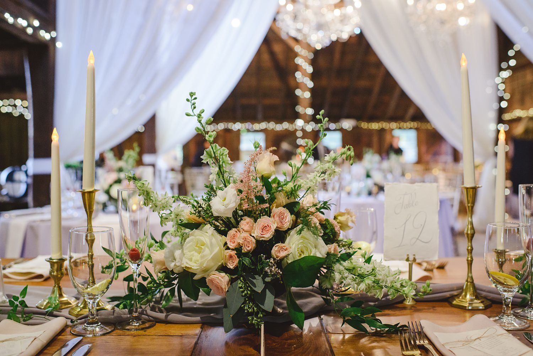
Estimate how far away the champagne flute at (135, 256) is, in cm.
97.3
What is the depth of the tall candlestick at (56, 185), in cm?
109.1
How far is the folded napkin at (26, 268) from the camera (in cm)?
137.5
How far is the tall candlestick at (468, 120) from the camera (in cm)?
114.0
